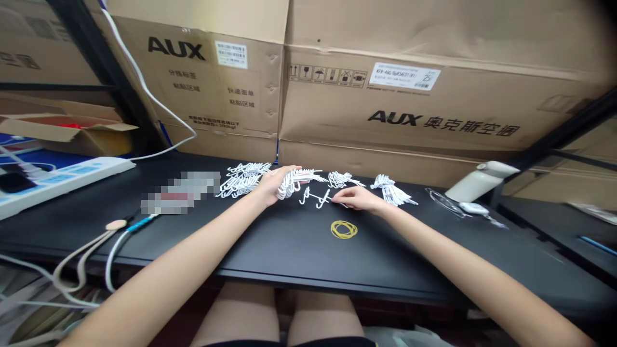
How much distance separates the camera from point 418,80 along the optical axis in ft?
1.111

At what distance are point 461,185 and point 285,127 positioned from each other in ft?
1.971

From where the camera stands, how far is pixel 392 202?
400 mm

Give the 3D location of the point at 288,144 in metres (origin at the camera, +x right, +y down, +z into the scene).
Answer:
(-0.063, -0.125, 0.486)

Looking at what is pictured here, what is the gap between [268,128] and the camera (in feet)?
1.486

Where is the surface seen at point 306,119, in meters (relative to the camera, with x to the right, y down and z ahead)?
(-0.005, -0.200, 0.418)

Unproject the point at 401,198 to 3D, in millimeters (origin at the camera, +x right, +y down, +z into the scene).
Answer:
(242, 82, 390)

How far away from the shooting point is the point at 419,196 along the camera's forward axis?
50.6cm

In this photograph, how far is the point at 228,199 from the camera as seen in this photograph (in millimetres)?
350

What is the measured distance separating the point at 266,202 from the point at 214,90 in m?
0.400

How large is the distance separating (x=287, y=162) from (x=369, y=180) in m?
0.300

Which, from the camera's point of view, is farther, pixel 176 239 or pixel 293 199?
pixel 293 199

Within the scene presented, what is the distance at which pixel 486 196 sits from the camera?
1.727 feet

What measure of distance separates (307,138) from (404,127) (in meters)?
0.269

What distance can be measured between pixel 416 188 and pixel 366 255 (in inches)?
15.09

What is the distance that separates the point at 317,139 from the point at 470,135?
419 millimetres

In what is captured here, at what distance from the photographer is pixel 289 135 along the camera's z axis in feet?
1.503

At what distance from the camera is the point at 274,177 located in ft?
0.965

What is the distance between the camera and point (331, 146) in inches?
18.76
